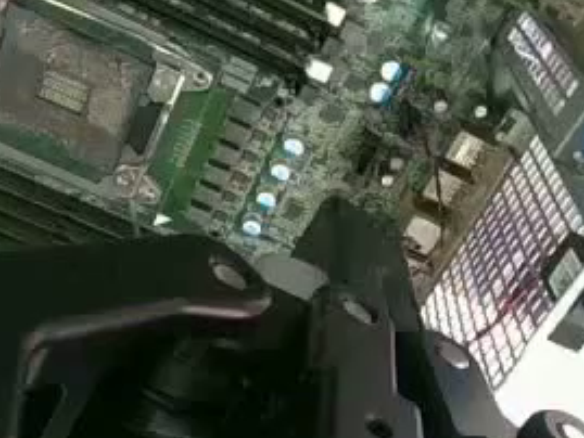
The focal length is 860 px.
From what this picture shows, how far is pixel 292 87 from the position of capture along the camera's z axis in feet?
1.135

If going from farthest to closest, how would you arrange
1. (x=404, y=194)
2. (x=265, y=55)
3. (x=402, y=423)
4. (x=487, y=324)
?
(x=404, y=194) > (x=265, y=55) > (x=487, y=324) > (x=402, y=423)

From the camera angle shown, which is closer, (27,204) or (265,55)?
(265,55)

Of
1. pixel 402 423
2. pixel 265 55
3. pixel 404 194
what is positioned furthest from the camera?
pixel 404 194

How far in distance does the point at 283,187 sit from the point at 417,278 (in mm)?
68

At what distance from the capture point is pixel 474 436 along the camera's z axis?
0.102m

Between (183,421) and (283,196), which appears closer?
(183,421)

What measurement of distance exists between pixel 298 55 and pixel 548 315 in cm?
16.0

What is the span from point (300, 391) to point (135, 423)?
0.022 m

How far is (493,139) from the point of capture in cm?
33.8

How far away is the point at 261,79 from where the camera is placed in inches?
13.65

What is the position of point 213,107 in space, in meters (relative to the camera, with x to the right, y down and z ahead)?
(-0.032, -0.045, 0.353)

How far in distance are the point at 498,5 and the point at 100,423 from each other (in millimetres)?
270

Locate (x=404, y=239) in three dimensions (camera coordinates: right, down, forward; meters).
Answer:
(0.045, 0.009, 0.341)

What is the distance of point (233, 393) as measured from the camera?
0.359 ft

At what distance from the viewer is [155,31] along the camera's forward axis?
0.338 meters

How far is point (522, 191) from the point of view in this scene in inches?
11.91

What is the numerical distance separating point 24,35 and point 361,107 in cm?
13.4

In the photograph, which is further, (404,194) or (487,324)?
(404,194)

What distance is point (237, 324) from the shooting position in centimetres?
10.5

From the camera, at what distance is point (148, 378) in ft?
0.338

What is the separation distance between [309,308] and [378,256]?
1.26 inches

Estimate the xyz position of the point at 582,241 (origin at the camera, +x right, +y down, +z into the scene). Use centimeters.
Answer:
(7.4, 0.6, 21.8)
